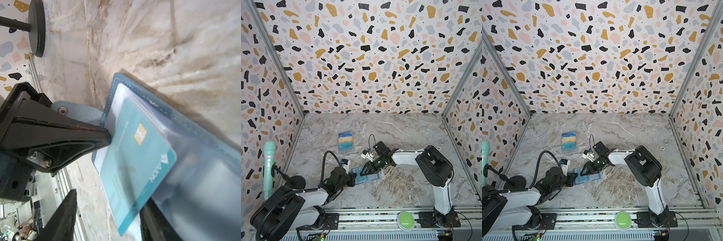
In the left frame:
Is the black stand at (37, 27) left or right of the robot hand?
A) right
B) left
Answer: B)
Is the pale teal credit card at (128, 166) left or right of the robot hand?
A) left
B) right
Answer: B)
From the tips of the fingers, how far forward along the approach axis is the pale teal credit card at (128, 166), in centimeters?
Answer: 0.9 cm
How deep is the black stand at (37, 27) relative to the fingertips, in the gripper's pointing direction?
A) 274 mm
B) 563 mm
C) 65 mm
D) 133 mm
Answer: A)
